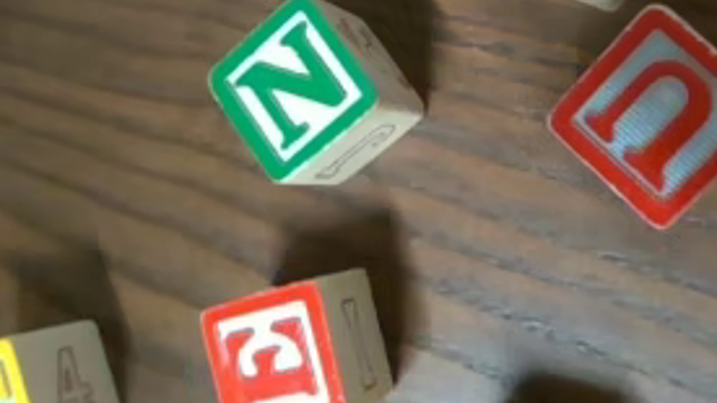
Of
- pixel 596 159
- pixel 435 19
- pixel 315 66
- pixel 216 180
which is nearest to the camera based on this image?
pixel 596 159

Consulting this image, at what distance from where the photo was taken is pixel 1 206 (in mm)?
246

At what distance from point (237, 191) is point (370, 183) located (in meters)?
0.04

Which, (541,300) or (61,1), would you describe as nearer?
(541,300)

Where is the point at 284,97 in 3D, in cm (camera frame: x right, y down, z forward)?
(-1.5, -2.1, 17.7)

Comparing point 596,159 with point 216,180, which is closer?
point 596,159

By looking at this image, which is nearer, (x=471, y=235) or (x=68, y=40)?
(x=471, y=235)

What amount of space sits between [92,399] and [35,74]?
0.09 metres

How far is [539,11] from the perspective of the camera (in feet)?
0.61

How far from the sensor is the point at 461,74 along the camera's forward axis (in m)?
0.19

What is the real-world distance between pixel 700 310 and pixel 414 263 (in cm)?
6.4

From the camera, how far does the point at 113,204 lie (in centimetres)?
23.1

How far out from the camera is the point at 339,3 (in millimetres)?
205

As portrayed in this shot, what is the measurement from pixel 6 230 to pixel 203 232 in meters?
0.07

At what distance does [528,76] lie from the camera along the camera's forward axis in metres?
0.19

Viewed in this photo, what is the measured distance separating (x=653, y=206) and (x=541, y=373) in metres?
0.05

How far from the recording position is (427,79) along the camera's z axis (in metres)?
0.20

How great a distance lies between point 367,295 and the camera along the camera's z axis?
0.20m

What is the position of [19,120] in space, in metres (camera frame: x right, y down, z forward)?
(-0.094, -0.022, 0.244)

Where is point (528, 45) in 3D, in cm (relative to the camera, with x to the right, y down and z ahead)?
(3.8, -3.5, 18.7)

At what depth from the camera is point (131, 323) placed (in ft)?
0.75

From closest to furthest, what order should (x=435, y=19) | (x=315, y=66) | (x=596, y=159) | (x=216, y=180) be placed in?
(x=596, y=159), (x=315, y=66), (x=435, y=19), (x=216, y=180)
